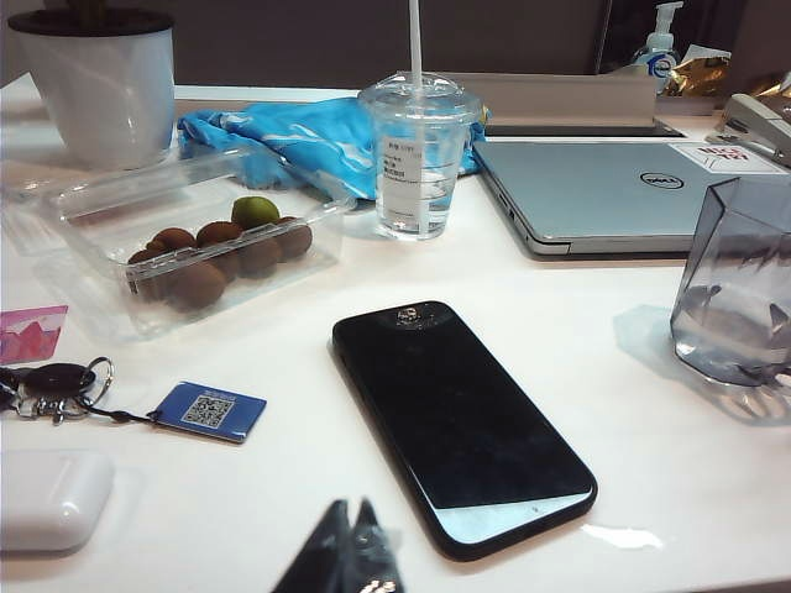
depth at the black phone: 28.0 centimetres
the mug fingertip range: 28.2 centimetres
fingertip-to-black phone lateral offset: right 3.7 centimetres
